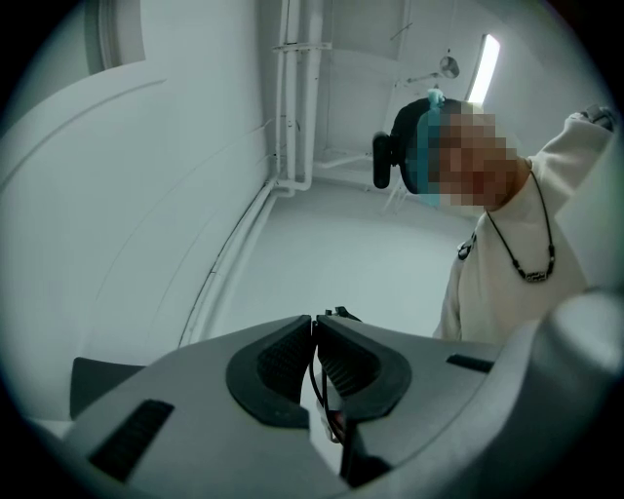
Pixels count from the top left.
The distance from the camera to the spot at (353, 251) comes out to 1.47 meters.
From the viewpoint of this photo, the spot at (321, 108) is 1.63 meters away.
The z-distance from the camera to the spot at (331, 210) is 1.84 meters.
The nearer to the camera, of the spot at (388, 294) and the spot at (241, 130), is the spot at (241, 130).
